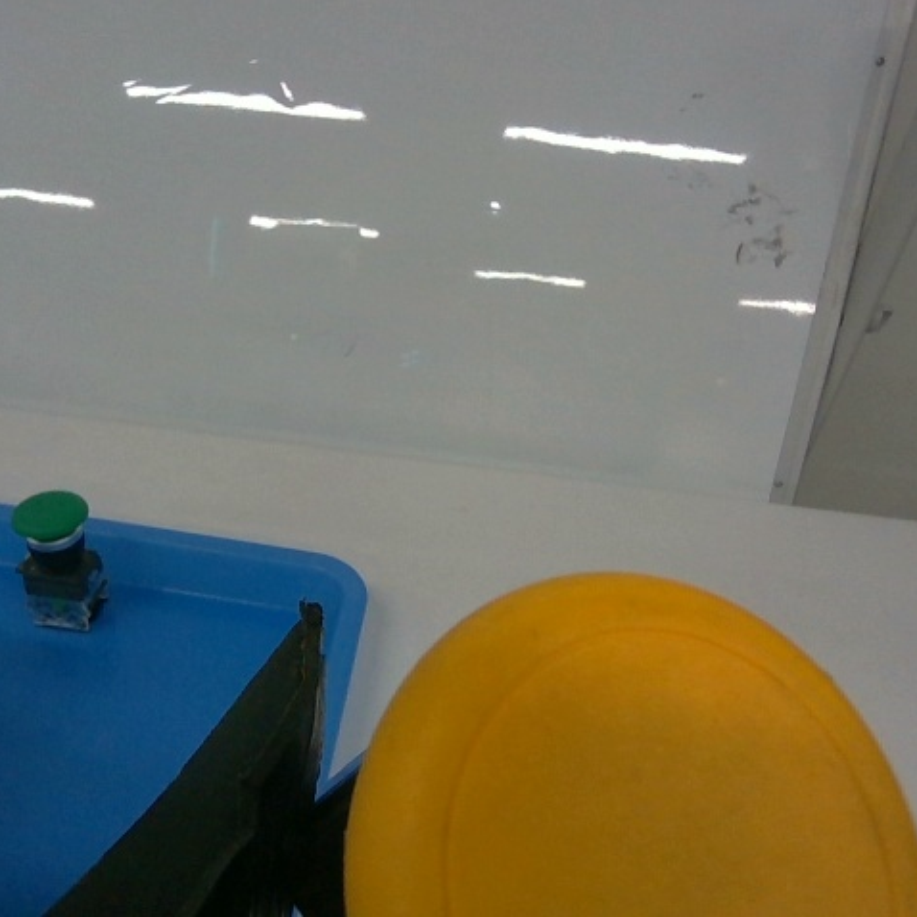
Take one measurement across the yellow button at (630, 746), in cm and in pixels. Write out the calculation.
Actual size ≈ 4.4 cm
Opposite edges: (371, 746), (875, 746)
Apparent size = 875 − 371 = 504 px
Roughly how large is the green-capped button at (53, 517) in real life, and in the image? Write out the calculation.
Actual size ≈ 3.8 cm
Opposite edges: (12, 517), (87, 517)
Apparent size = 87 − 12 = 75 px
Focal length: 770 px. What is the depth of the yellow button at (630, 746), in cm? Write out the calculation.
Distance = focal length × actual size ÷ apparent size = 770 × 4.4 ÷ 504 = 6.7 cm
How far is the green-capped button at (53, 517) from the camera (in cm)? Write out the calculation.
Distance = focal length × actual size ÷ apparent size = 770 × 3.8 ÷ 75 = 39.0 cm
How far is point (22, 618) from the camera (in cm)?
44.2
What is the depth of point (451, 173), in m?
0.58
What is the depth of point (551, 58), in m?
0.56
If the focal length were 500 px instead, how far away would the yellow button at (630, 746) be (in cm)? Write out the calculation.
Distance = focal length × actual size ÷ apparent size = 500 × 4.4 ÷ 504 = 4.4 cm
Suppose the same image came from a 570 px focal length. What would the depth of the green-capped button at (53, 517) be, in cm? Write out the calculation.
Distance = focal length × actual size ÷ apparent size = 570 × 3.8 ÷ 75 = 28.9 cm
